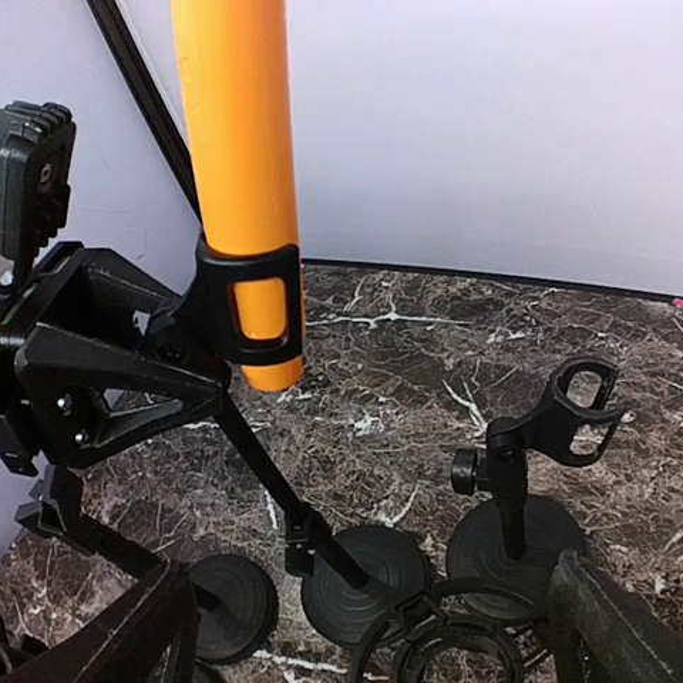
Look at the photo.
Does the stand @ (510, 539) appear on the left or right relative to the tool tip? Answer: Right
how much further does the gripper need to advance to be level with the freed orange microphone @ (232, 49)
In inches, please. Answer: 2.7 in
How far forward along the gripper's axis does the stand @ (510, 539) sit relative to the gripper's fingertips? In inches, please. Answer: 6.5 in
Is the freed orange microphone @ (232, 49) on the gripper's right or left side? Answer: Left
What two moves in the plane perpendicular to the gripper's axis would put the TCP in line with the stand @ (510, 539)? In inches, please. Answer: Right by 3.8 in / down by 6.9 in
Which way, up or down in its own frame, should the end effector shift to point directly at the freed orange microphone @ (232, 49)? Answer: Up
